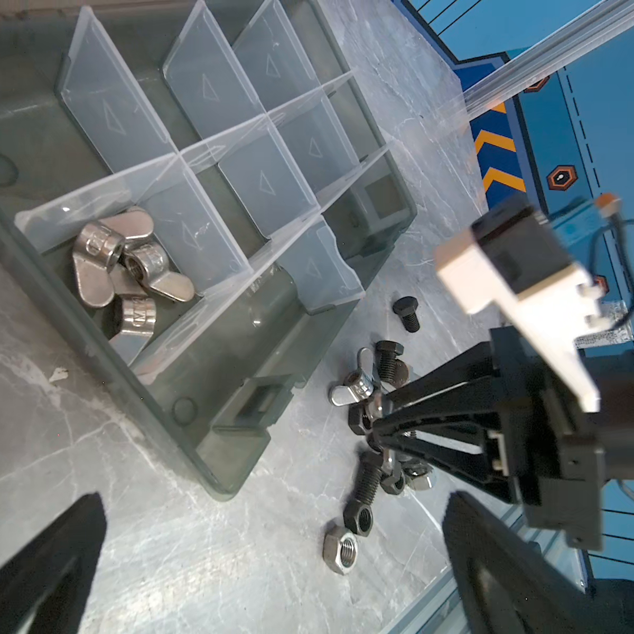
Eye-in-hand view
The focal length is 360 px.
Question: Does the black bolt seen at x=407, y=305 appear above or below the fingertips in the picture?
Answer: The black bolt seen at x=407, y=305 appears above the fingertips in the picture.

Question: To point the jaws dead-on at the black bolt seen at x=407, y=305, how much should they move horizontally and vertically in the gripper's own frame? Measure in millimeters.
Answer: The in-plane displacement from the gripper axis to the black bolt seen at x=407, y=305 amounts to 139 mm to the right and 71 mm down.

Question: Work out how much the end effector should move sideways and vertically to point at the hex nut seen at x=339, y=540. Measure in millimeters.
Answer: The offset is 46 mm to the right and 153 mm down.

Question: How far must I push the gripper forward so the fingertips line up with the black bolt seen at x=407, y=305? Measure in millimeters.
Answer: 267 mm in the pointing direction.

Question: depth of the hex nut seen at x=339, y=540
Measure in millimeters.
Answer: 244 mm, roughly.

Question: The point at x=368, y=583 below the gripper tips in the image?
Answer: Yes.

